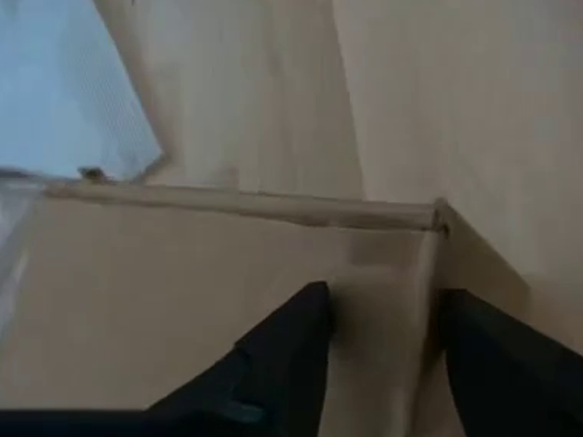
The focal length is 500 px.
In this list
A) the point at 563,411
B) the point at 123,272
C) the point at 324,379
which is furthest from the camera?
the point at 123,272

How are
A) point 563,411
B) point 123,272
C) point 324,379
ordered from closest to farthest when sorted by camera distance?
point 563,411 < point 324,379 < point 123,272

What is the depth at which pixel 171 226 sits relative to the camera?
5.30 inches

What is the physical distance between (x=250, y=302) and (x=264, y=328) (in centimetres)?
3.4

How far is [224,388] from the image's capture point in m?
0.064

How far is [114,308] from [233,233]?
42mm

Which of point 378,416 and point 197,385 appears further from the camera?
point 378,416

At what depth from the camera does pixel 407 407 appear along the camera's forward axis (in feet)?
0.321

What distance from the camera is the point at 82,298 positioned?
0.146 metres

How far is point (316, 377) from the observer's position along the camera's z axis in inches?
3.41

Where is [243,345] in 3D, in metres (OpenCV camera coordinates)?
(-0.007, 0.020, 0.078)

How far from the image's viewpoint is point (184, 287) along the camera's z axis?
12.7cm

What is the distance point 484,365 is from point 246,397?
42 mm

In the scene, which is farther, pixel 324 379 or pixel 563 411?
pixel 324 379

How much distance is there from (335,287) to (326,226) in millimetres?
14

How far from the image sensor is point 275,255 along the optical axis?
0.116 m

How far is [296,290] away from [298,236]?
0.040 feet

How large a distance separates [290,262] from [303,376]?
41 millimetres

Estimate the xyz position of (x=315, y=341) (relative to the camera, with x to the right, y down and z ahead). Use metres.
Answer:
(0.004, 0.021, 0.085)

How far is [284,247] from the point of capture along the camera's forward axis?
0.379 feet

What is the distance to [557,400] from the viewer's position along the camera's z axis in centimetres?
5.8

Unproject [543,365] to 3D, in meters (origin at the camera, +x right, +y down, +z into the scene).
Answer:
(0.036, 0.021, 0.067)
